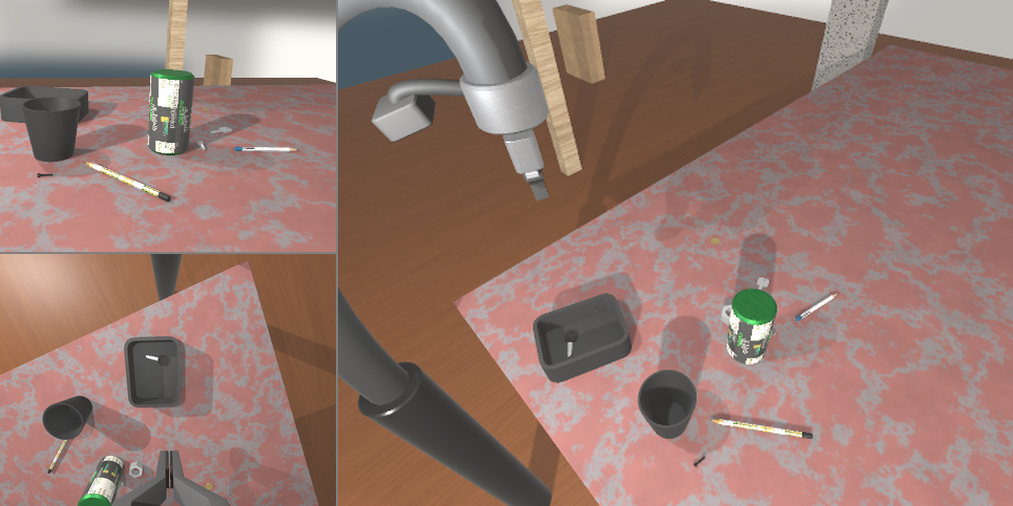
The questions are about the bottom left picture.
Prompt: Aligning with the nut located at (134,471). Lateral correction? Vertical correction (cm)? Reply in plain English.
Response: Approximately 8.5 centimeters left and 25.3 centimeters down.

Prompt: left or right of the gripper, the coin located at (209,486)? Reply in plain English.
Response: Looks like right.

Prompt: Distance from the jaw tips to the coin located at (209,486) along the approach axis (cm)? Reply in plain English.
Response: I'd say 29.3 centimeters.

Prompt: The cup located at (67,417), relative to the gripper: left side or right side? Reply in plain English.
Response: From what I can see, left.

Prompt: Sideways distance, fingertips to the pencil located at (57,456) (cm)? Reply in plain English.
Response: Around 27.5 centimeters left.

